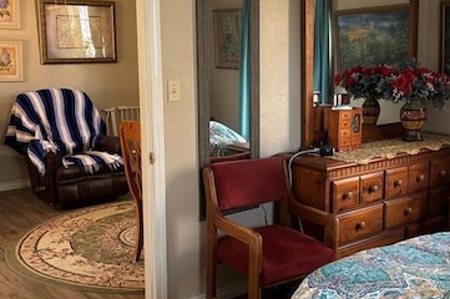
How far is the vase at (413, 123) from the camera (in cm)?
422.7
